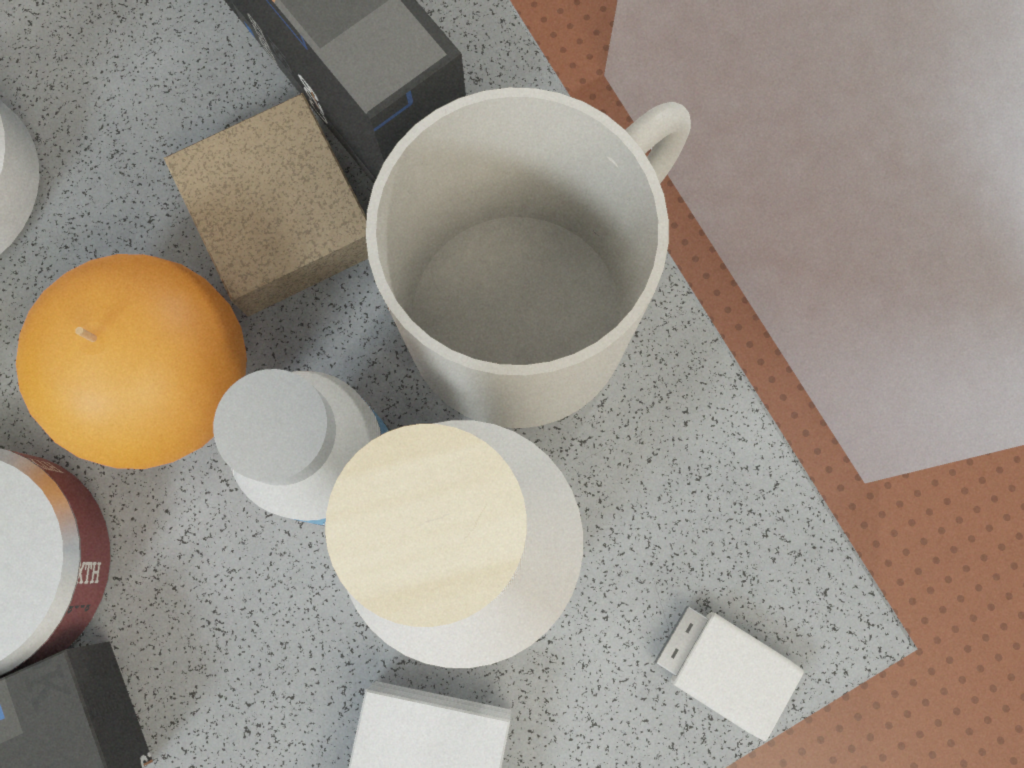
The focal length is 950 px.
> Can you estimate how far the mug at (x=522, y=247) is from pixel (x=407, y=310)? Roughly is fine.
~6 cm.
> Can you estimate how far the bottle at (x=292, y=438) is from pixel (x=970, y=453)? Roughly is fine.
~72 cm.
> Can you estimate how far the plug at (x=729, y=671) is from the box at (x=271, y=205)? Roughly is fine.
~25 cm.
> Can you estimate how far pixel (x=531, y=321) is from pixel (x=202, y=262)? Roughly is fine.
~14 cm.
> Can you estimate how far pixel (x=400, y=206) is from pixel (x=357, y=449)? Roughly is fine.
~9 cm.
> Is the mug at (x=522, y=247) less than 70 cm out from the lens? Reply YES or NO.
YES.
